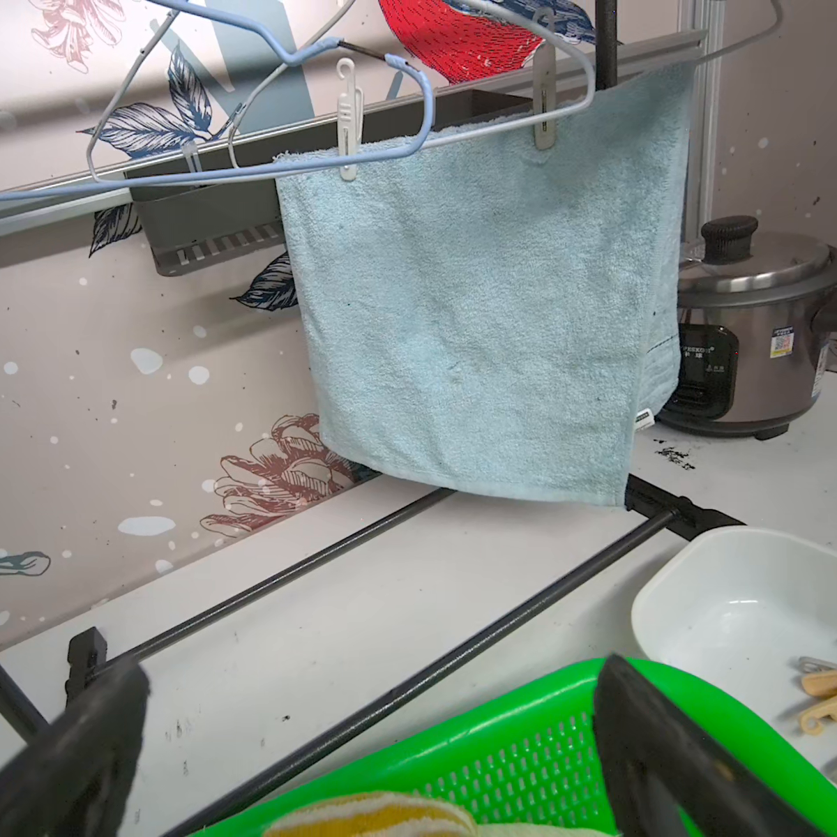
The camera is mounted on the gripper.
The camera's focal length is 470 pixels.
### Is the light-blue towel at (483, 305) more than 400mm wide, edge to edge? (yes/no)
No.

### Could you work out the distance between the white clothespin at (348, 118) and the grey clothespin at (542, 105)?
Just about 137mm.

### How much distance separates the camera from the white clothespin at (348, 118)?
It's 348mm away.

